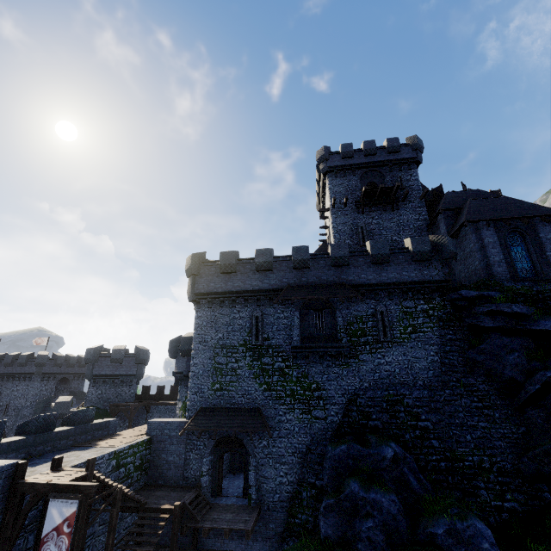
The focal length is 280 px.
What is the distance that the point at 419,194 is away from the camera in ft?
96.1

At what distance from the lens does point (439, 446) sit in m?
16.4

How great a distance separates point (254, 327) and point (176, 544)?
41.6ft

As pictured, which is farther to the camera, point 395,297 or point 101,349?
point 101,349

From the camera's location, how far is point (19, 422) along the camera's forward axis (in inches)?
1586

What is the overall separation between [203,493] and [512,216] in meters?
29.4

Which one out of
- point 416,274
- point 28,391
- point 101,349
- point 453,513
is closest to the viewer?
point 453,513

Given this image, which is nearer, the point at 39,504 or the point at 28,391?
the point at 39,504

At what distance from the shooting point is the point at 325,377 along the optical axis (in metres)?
19.3

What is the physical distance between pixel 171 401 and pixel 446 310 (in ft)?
108

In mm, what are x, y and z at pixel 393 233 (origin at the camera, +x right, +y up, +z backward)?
(12024, 4272, -28188)

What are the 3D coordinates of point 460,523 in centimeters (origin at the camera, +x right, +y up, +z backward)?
(844, -1135, -1259)

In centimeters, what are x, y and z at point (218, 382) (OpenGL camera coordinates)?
(-421, -788, -2025)

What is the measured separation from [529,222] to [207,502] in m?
29.2

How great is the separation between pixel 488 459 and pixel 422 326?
8.06 meters

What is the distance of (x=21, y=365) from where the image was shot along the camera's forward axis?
42.8 metres

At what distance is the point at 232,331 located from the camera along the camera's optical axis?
21391 millimetres

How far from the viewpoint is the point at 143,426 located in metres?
23.4

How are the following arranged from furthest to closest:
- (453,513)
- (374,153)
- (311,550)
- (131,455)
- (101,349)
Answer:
(101,349)
(374,153)
(131,455)
(311,550)
(453,513)

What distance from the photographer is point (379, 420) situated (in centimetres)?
1758

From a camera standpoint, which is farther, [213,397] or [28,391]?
[28,391]

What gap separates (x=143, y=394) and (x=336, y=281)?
102ft

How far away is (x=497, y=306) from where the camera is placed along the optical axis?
17.7m
